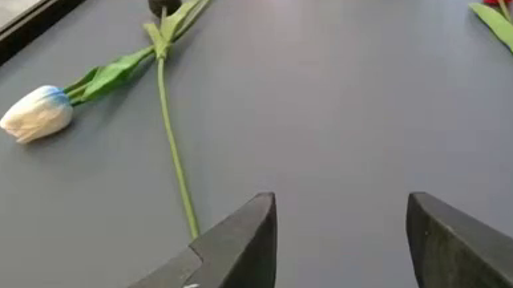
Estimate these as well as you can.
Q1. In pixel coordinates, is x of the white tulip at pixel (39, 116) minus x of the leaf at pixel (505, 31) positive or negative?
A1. negative

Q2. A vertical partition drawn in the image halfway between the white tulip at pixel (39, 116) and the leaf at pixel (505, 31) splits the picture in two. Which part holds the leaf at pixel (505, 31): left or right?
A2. right

